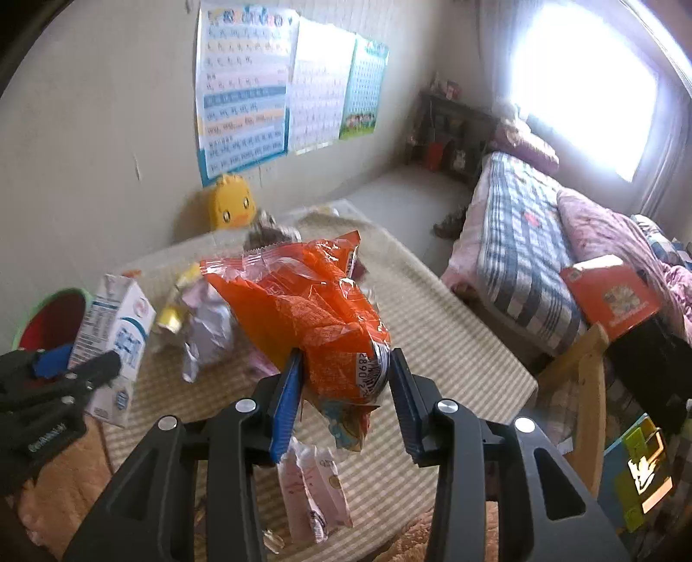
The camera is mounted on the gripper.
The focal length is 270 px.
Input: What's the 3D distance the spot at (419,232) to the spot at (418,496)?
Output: Approximately 134.4 cm
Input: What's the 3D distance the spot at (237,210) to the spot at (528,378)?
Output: Approximately 84.6 cm
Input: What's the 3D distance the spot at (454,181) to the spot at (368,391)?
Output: Approximately 242.1 cm
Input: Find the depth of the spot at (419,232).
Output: Approximately 139.6 cm
